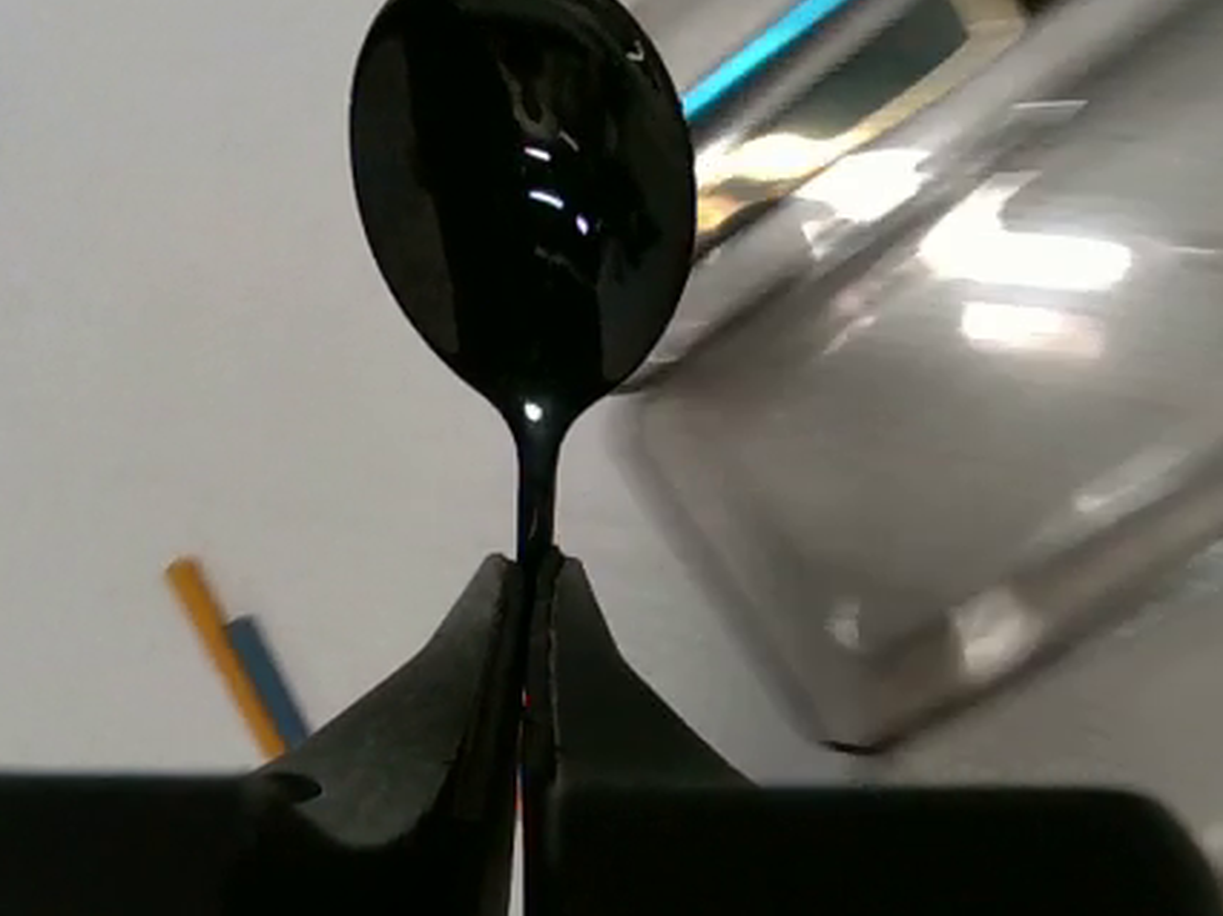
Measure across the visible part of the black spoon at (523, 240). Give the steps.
True span ~ 3.7 cm
Endpoints: (398, 302), (692, 158)
Span in pixels = sqrt((692 - 398)**2 + (302 - 158)**2) = 327 px
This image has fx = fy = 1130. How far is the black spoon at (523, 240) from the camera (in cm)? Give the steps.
Depth = focal length * true span / span in pixels = 1130 * 3.7 / 327 = 12.8 cm
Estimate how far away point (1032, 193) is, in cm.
23.9
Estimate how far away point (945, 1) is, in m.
0.24
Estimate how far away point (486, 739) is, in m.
0.09
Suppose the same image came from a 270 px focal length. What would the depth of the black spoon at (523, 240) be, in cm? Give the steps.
Depth = focal length * true span / span in pixels = 270 * 3.7 / 327 = 3.1 cm
